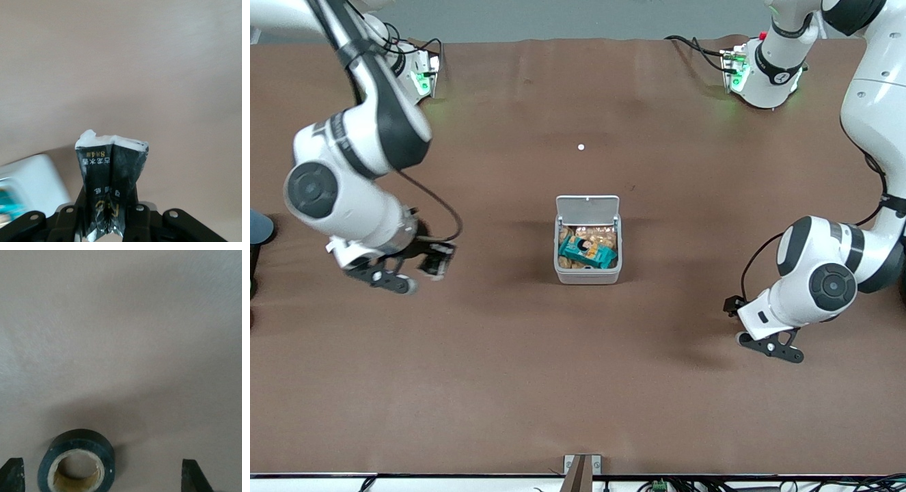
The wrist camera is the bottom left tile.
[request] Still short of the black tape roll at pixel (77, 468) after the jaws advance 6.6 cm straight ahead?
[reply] No
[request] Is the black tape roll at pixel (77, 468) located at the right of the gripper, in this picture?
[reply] No
